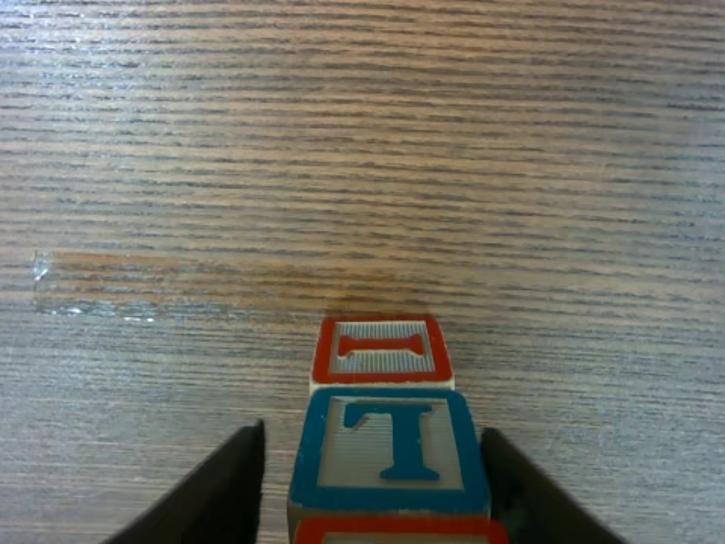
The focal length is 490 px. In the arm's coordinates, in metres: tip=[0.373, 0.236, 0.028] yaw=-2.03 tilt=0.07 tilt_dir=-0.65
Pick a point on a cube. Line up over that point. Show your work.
Cube: at (379, 352)
Going straight down, the gripper lands at: (368, 350)
Gap right in the picture ≈ 0.003 m
Gap up in the picture ≈ 0.010 m
Picture right, in the arm's axes = (cos(yaw), sin(yaw)) = (cos(-2.03), sin(-2.03)) = (-0.443, -0.896)
Picture up, in the arm's axes = (-sin(yaw), cos(yaw)) = (0.896, -0.443)
Move = gap right × picture right + gap up × picture up = 0.003 × (-0.443, -0.896) + 0.010 × (0.896, -0.443) = (0.008, -0.007) m
New position = tip + move = (0.373, 0.236) + (0.008, -0.007) = (0.381, 0.229) m
Distance to move = √(0.008² + (-0.007)²) = 0.011 m
Already lined up (within 0.02 m)? 0.011 < 0.02, so yes
